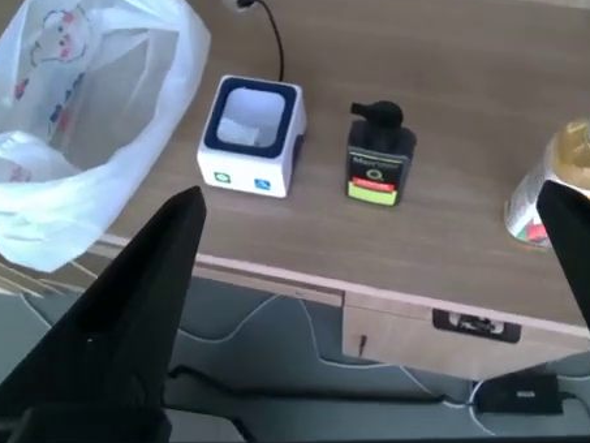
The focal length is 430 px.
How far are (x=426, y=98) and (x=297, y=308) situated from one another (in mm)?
681

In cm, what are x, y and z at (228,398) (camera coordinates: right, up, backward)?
(-16.3, -43.4, -105.9)

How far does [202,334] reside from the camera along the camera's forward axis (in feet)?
3.48

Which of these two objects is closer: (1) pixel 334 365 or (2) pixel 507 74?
(2) pixel 507 74

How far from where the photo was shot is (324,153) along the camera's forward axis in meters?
0.49

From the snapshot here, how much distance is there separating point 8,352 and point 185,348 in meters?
0.43

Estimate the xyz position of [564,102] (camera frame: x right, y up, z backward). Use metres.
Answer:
(0.335, 0.149, -0.493)

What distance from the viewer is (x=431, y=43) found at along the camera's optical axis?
0.55 m

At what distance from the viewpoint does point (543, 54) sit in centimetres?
52.4

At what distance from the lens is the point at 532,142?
47.4 centimetres

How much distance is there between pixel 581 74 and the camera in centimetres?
50.7

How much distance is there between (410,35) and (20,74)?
1.542 ft

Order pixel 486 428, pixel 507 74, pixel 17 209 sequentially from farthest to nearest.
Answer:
1. pixel 486 428
2. pixel 507 74
3. pixel 17 209

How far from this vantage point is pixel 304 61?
551 millimetres

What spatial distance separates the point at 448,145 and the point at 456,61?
0.13 m

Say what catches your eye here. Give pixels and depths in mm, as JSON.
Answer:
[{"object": "white barcode scanner", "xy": [253, 134], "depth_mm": 436}, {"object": "black pump bottle", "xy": [377, 154], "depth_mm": 376}, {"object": "white plastic shopping bag", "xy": [64, 104], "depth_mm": 524}, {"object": "yellow drink bottle", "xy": [578, 176], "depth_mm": 314}]

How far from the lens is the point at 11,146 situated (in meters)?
0.41

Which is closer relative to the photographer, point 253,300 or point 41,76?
point 41,76
